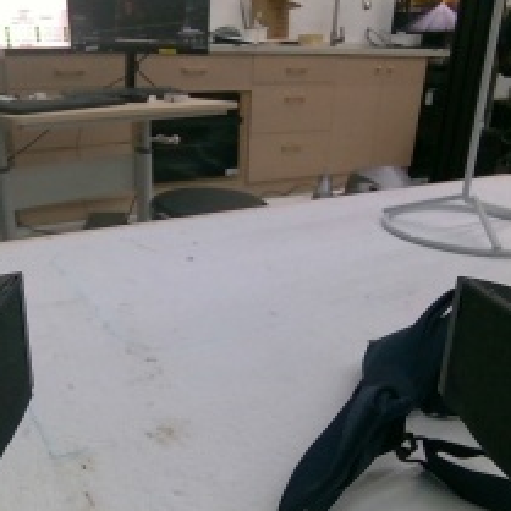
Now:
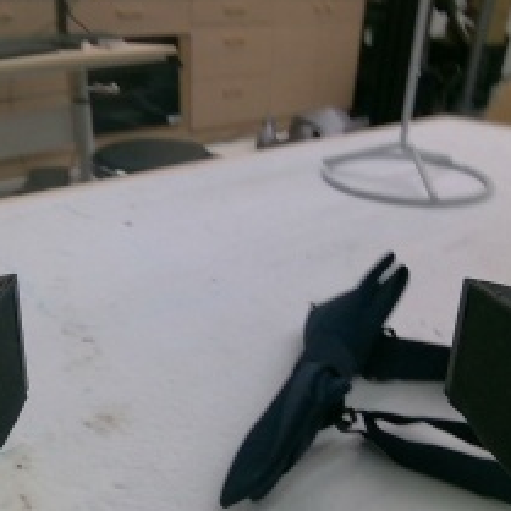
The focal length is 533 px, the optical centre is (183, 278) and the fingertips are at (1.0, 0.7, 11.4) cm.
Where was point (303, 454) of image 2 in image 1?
[362, 472]
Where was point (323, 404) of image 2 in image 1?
[383, 421]
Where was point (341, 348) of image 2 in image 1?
[401, 375]
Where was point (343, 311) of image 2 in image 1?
[402, 343]
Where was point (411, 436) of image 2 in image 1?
[474, 466]
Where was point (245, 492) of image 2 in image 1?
[302, 505]
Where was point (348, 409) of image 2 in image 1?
[408, 435]
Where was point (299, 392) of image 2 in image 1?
[358, 410]
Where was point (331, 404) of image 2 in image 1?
[391, 422]
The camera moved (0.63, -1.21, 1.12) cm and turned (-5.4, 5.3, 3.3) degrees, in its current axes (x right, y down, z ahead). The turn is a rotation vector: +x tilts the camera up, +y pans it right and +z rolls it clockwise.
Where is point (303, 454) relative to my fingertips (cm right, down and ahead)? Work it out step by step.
Match in image 1: (362, 472)
Lens distortion: small
With the camera's turn undone = (362, 472) rotated by (5.4, -5.3, -3.3) degrees = (313, 404)
Parallax in y = 404 − 454 = -50 px
Pixels from centre = 404 − 278 = 126 px
Depth = (focal length × move down − pixels from centre × move ahead) ÷ parallax = (533 × (-1.21) − 126 × 1.12) ÷ (-50) = (-644.93 − 141.12) ÷ (-50) = -786.05 ÷ (-50) = 15.7 cm
Right of the camera = (x − centre x) × depth ÷ focal length = (303 − 183) × 15.7 ÷ 533 = 3.5 cm
Down from the camera = (y − centre y) × depth ÷ focal length = (454 − 278) × 15.7 ÷ 533 = 5.2 cm
From the fingertips = (right, down, depth) − fingertips = (3.5, 5.2, 15.7) − (1.0, 0.7, 11.4) = (2.5, 4.5, 4.3) cm
Would the fingertips close on that exact spot? no
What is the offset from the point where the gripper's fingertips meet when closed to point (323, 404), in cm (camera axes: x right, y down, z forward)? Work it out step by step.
Match in image 1: (383, 421)
Lens distortion: small
With the camera's turn undone = (383, 421) rotated by (5.4, -5.3, -3.3) degrees = (331, 355)
Parallax in y = 355 − 404 = -49 px
Pixels from centre = 355 − 278 = 77 px
Depth = (focal length × move down − pixels from centre × move ahead) ÷ parallax = (533 × (-1.21) − 77 × 1.12) ÷ (-49) = (-644.93 − 86.24) ÷ (-49) = -731.17 ÷ (-49) = 14.9 cm
Right of the camera = (x − centre x) × depth ÷ focal length = (323 − 183) × 14.9 ÷ 533 = 3.9 cm
Down from the camera = (y − centre y) × depth ÷ focal length = (404 − 278) × 14.9 ÷ 533 = 3.5 cm
From the fingertips = (right, down, depth) − fingertips = (3.9, 3.5, 14.9) − (1.0, 0.7, 11.4) = (2.9, 2.8, 3.5) cm
Would the fingertips close on that exact spot? no
